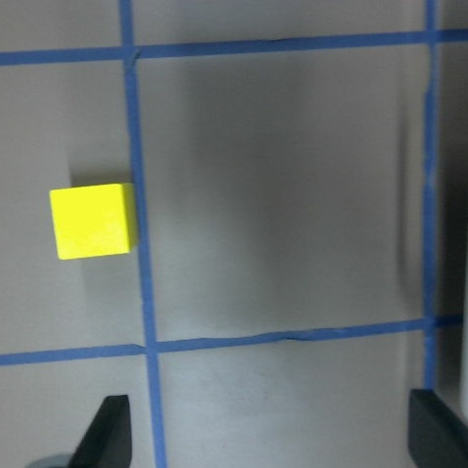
The axial distance from the jaws to the block near x=93, y=216 is 16 centimeters.
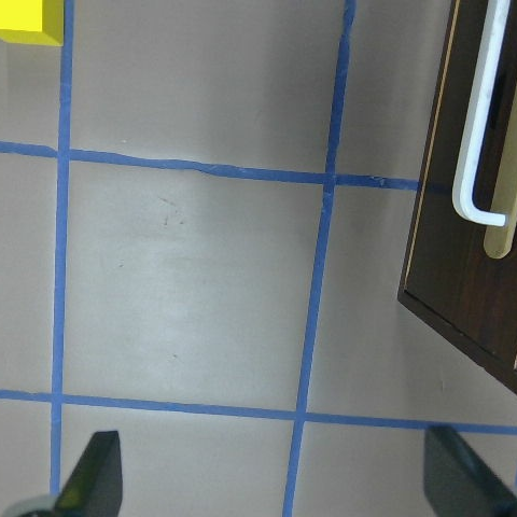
The axial distance from the jaws to the block near x=29, y=22 is 24 centimeters.
